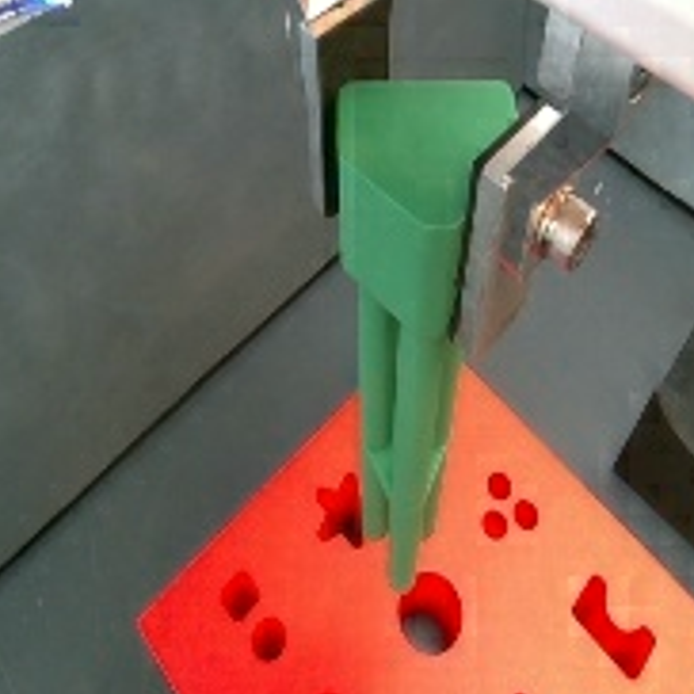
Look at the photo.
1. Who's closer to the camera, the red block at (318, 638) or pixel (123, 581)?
the red block at (318, 638)
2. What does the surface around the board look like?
It is a plain, dark grey surface.
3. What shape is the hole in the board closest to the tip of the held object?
Round, like a circle
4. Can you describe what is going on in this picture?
A metal gripper is holding a green piece with a chunky top and several long prongs pointing down. Below it is a red-orange board with cut-out holes of various shapes, including a star and groups of small circles. The prongs hang over the board, near its holes.
